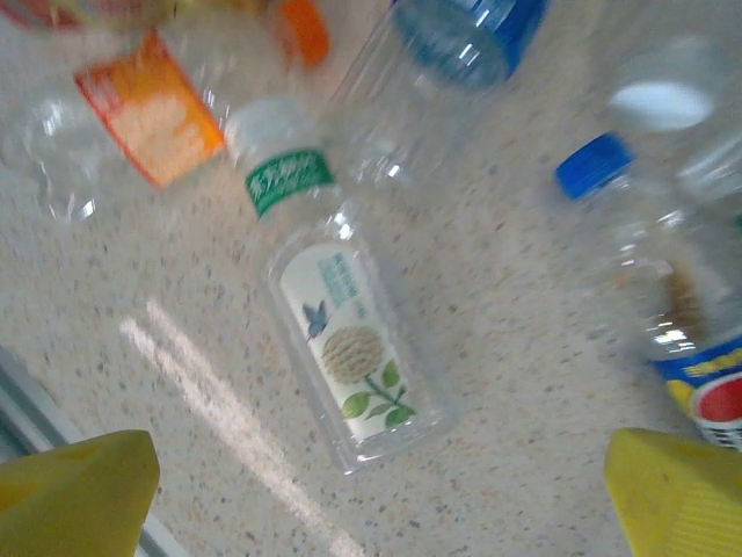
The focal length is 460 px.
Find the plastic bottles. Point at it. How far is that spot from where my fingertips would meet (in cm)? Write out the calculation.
Where the fingertips would meet: pixel (379, 451), depth ≈ 9.3 cm
Plastic bottles: pixel (355, 370), depth ≈ 17.6 cm
Forward = object depth - fingertip depth = 17.6 - 9.3 = 8.3 cm
Right of the fingertips ≈ -0.8 cm
Down from the fingertips ≈ -0.1 cm
Total distance = √(forward² + right² + down²) = √(8.3² + (-0.8)² + (-0.1)²) = 8.3 cm
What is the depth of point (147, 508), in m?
0.091
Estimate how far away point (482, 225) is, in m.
0.233
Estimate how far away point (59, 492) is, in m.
0.066
